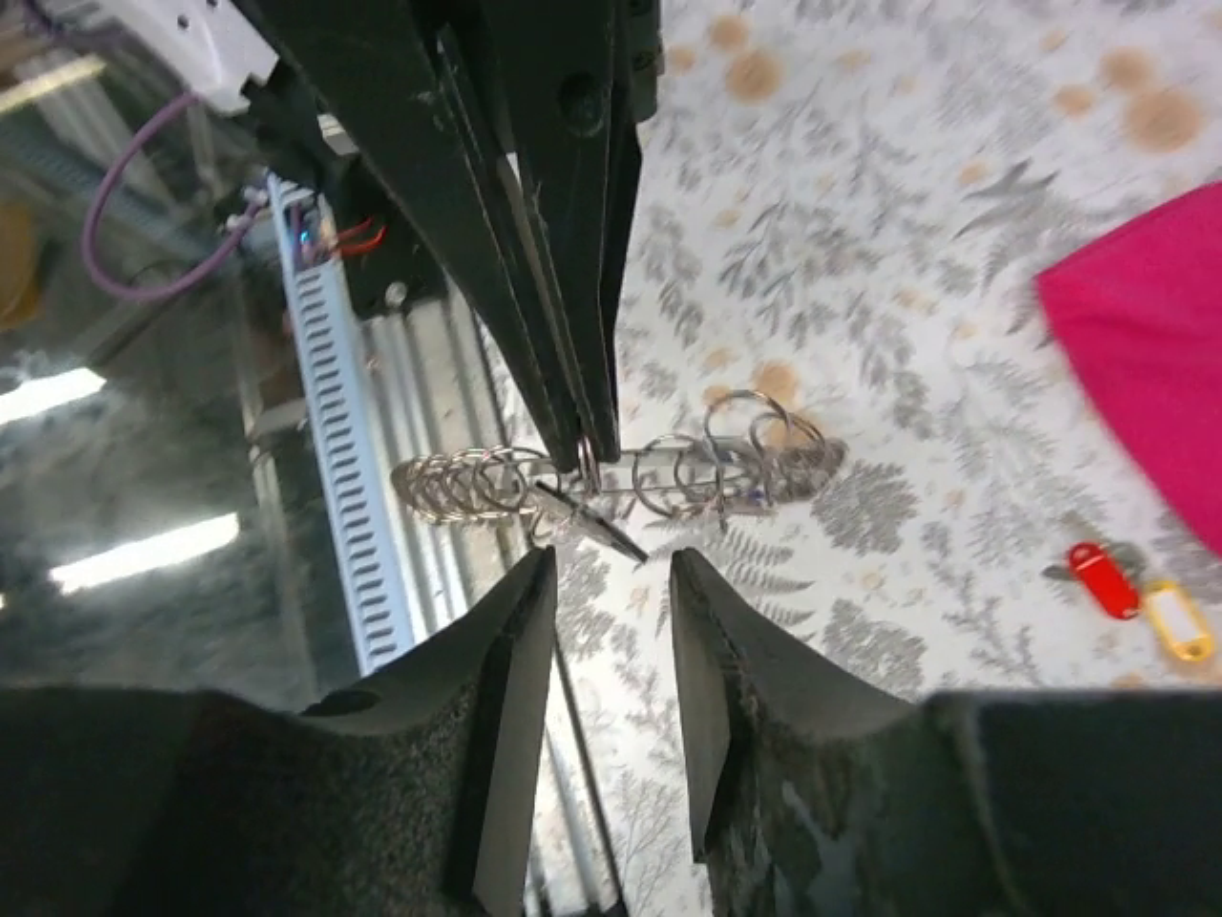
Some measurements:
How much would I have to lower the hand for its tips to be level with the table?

Around 33.1 centimetres

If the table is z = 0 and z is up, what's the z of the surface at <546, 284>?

Around 35.0 centimetres

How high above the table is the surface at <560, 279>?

Around 35.2 centimetres

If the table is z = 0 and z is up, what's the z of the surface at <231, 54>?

Around 17.4 centimetres

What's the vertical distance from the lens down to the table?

Around 47.9 centimetres

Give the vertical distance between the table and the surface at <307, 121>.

Around 13.5 centimetres

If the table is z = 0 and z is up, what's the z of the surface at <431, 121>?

Around 37.9 centimetres

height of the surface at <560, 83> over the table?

Around 37.8 centimetres

